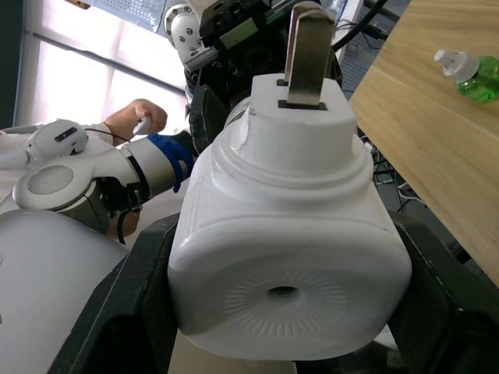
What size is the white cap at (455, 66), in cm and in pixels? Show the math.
Physical size: about 3.0 cm
Edge pixels: (455, 81), (457, 52)
Size in pixels = sqrt((457 - 455)^2 + (81 - 52)^2) = 29 px
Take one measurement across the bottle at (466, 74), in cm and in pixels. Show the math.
Physical size: about 4.7 cm
Edge pixels: (465, 95), (468, 53)
Size in pixels = sqrt((468 - 465)^2 + (95 - 53)^2) = 42 px
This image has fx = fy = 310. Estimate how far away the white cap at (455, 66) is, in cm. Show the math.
Distance = focal length * physical size / size in pixels = 310 * 3.0 / 29 = 32.1 cm
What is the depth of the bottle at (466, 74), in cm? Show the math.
Distance = focal length * physical size / size in pixels = 310 * 4.7 / 42 = 34.7 cm
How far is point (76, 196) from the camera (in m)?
0.26
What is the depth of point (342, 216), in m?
0.06
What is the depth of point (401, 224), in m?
0.08
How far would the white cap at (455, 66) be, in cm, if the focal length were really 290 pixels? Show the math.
Distance = focal length * physical size / size in pixels = 290 * 3.0 / 29 = 30.0 cm
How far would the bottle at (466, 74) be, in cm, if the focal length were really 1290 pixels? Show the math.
Distance = focal length * physical size / size in pixels = 1290 * 4.7 / 42 = 144.4 cm
